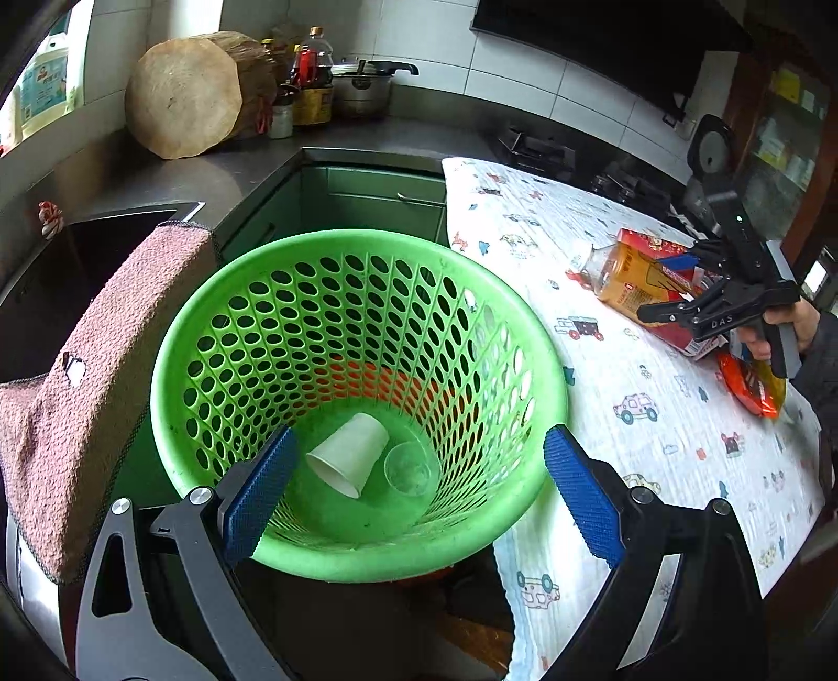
1. To pick up the white paper cup, how wide is it across?
(A) 21 millimetres (B) 61 millimetres (C) 12 millimetres (D) 36 millimetres
B
2. Which one is more distant from the lens: the white paper cup or the green perforated plastic basket?
(A) the white paper cup (B) the green perforated plastic basket
B
3. I want to know how far the white paper cup at (x=348, y=453) is from the green perforated plastic basket at (x=361, y=398).
(A) 140 millimetres (B) 291 millimetres (C) 97 millimetres (D) 202 millimetres
C
